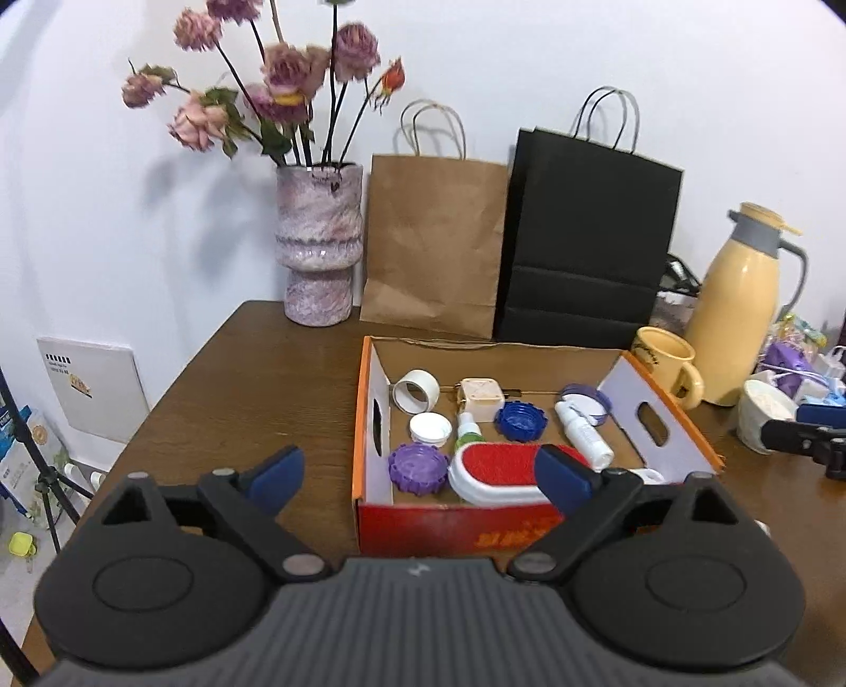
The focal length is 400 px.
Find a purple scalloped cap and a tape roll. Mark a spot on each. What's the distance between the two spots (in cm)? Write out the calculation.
Purple scalloped cap: at (417, 467), depth ≈ 33.4 cm
Tape roll: at (415, 390), depth ≈ 42.8 cm
Gap in the image plane ≈ 5.9 cm
Depth gap = 42.8 − 33.4 = 9.4 cm
Straight-line distance = √(gap in the image plane² + depth gap²) = √(5.9² + 9.4²) = 11.1 cm
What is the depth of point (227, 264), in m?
0.653
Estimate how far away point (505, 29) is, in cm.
45.1
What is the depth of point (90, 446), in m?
0.910
